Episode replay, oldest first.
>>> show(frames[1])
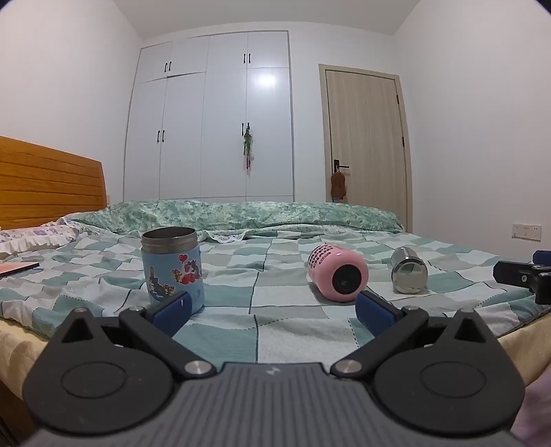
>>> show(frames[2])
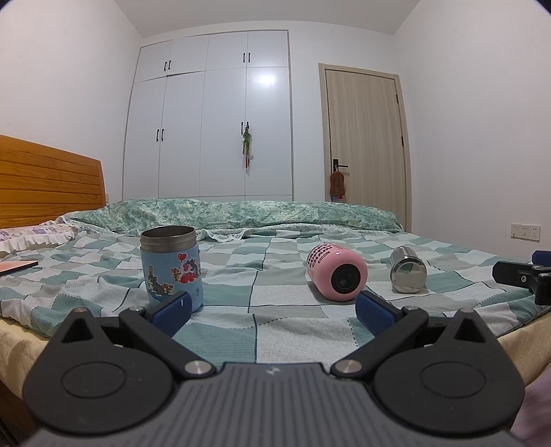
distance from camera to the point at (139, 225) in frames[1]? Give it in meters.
Roughly 1.16 m.

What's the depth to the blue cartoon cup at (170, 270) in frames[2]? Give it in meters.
Roughly 0.30 m.

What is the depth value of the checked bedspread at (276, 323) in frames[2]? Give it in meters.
About 0.27 m.

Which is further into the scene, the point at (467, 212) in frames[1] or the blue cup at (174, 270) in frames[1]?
The farther one is the point at (467, 212) in frames[1].

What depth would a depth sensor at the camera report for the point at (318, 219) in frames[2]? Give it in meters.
Approximately 1.15 m.

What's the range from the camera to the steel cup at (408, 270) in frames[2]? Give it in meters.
Depth: 0.38 m.

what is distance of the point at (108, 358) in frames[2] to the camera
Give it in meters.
That's 0.05 m.

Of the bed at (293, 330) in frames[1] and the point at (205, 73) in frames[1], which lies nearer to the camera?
The bed at (293, 330) in frames[1] sits closer.

